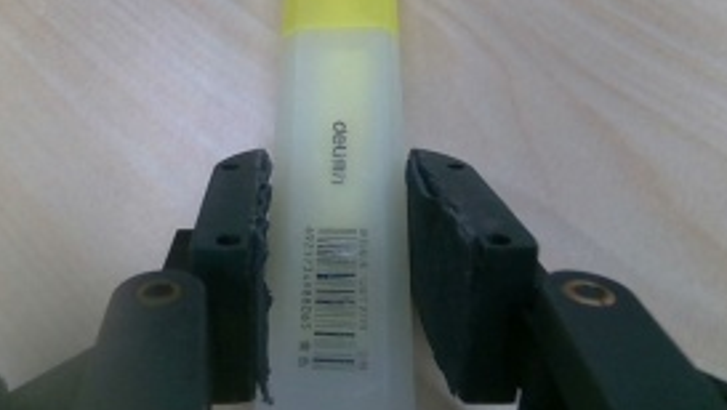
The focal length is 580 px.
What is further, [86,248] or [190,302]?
[86,248]

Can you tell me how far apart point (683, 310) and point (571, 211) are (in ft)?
0.083

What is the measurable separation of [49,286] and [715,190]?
0.436 feet

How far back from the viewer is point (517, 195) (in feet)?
0.396

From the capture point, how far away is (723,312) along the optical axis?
0.115 meters

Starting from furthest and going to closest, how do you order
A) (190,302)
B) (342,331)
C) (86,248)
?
(86,248)
(342,331)
(190,302)

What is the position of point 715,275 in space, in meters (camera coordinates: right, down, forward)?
(0.064, 0.013, 0.117)

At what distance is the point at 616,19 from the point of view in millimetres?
138

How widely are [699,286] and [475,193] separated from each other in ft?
0.190

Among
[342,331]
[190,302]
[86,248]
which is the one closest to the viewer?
[190,302]

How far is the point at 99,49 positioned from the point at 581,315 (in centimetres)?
11.6

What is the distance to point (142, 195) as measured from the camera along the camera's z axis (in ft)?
0.382

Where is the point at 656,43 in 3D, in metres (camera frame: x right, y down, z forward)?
(0.064, -0.036, 0.135)

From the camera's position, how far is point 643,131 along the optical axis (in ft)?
0.418

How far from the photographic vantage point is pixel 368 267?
90mm

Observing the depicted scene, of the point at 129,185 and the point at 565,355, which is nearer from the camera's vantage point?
the point at 565,355

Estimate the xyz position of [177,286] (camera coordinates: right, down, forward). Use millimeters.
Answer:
(-22, 10, 68)

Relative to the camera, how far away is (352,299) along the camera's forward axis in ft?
0.288

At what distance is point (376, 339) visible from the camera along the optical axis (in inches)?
3.38

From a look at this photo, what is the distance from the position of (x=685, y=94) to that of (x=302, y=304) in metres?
0.097

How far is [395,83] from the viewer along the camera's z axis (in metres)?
0.124

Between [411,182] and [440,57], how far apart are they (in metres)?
0.050

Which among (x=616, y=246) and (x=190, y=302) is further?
(x=616, y=246)
